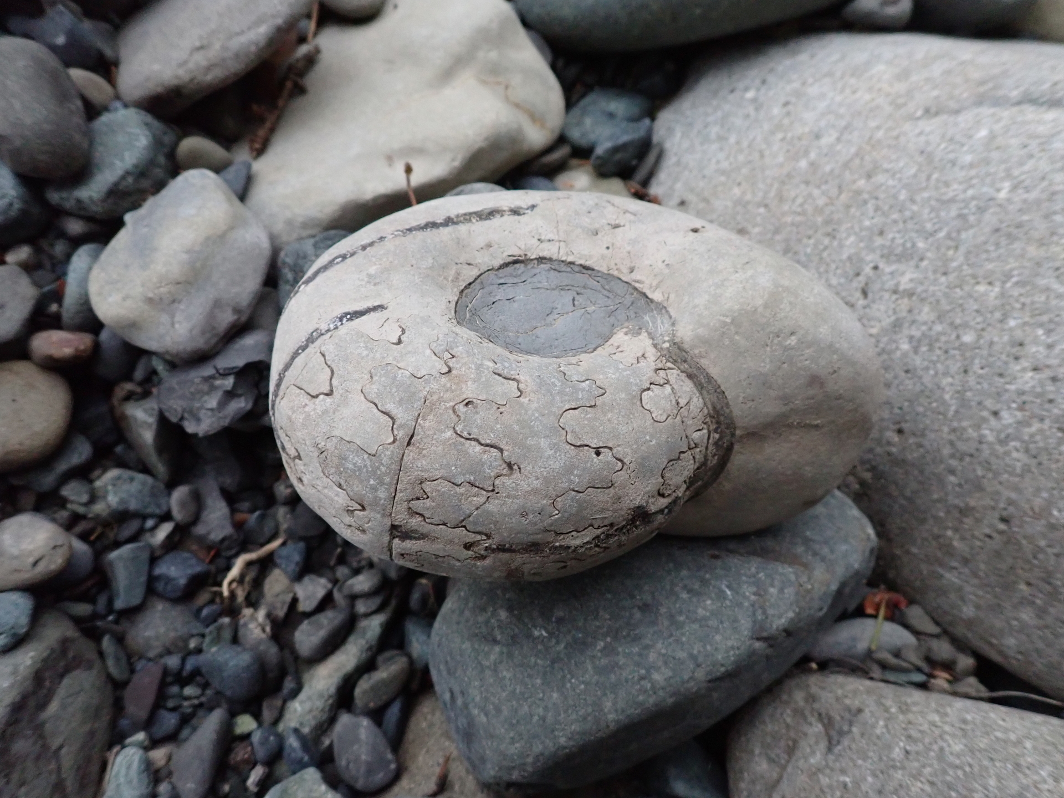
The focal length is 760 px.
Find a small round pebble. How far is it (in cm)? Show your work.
Location: (61, 348)
Opposite edges: (29, 350), (95, 346)
Size in pixels = √((95 - 29)² + (350 - 346)²) = 66 px
True size ≈ 1.5 cm
Depth = focal length · true size / size in pixels = 760 · 1.5 / 66 = 17.3 cm
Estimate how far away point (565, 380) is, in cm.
11.9
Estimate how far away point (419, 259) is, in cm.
13.7
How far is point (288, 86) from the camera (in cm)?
20.9
